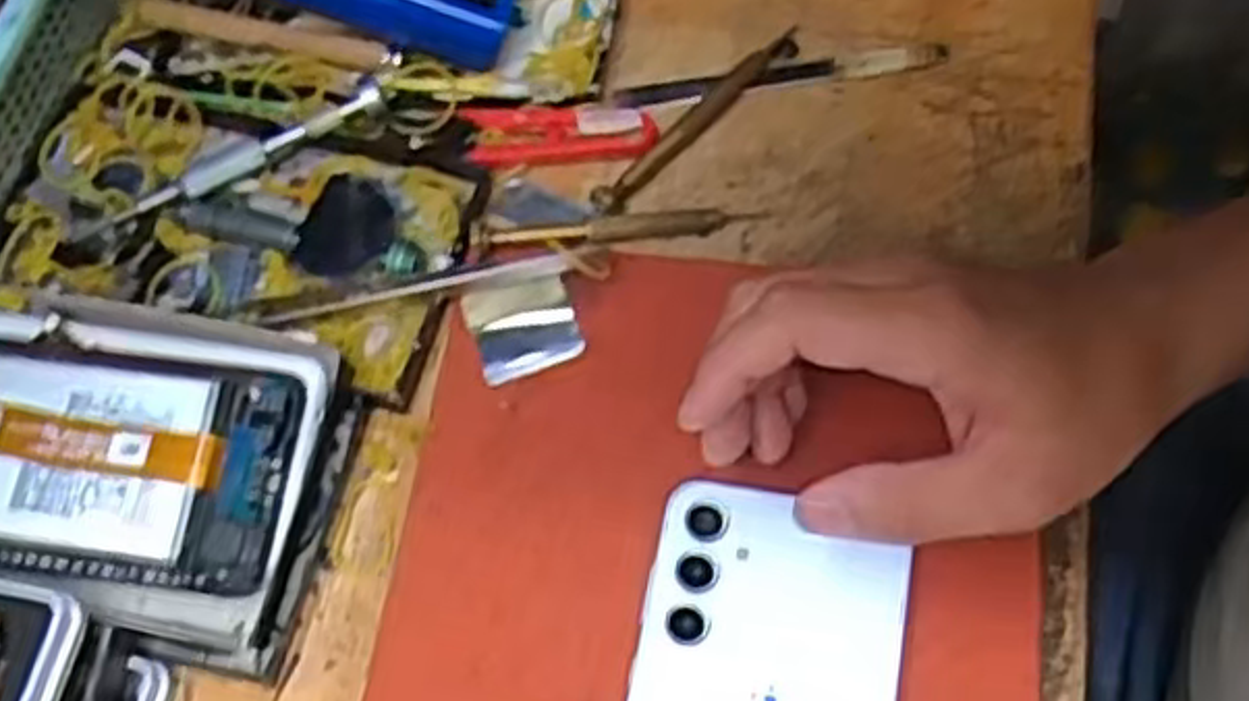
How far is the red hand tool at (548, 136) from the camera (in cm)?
47.9
